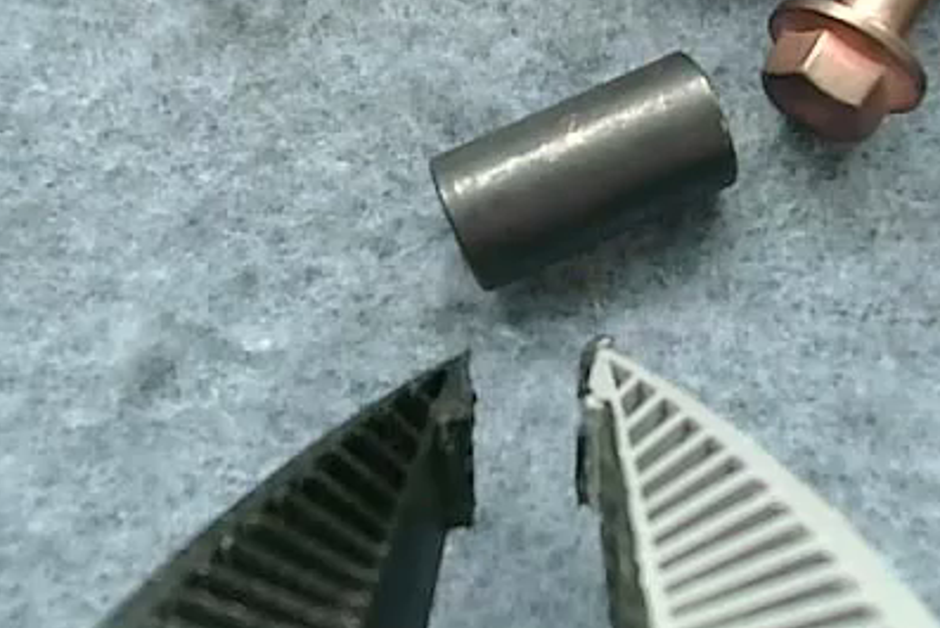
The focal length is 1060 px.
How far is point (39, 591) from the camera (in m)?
0.138
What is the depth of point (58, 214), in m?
0.143
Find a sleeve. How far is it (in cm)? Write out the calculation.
Position in the image: (583, 167)
Edge pixels: (453, 228), (721, 108)
Size in pixels = sqrt((721 - 453)**2 + (228 - 108)**2) = 294 px
True size ~ 3.4 cm
Depth = focal length * true size / size in pixels = 1060 * 3.4 / 294 = 12.3 cm
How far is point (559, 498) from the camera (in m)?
0.136
